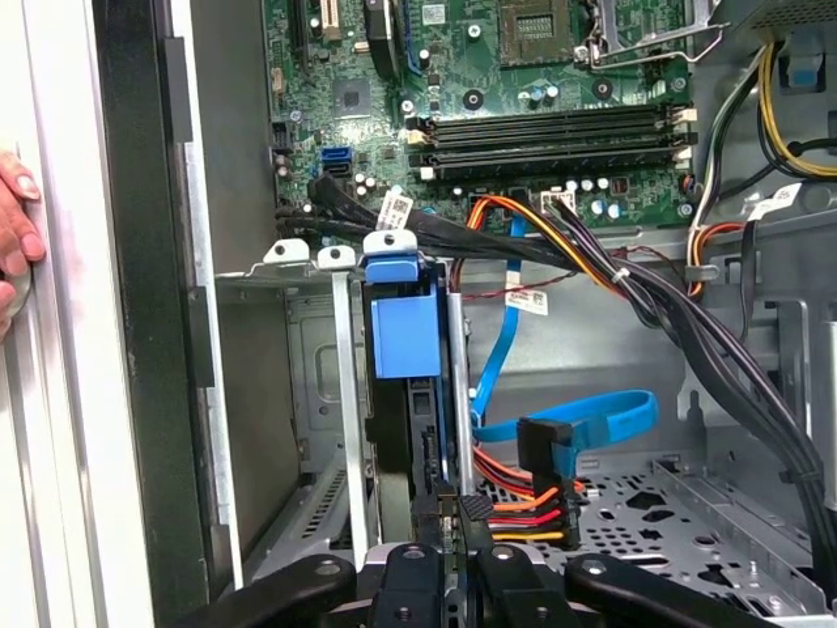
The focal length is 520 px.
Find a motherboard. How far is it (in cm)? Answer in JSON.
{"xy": [451, 101], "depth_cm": 30.4}
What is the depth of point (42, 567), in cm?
34.9
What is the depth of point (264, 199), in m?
0.28
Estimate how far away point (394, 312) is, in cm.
17.0
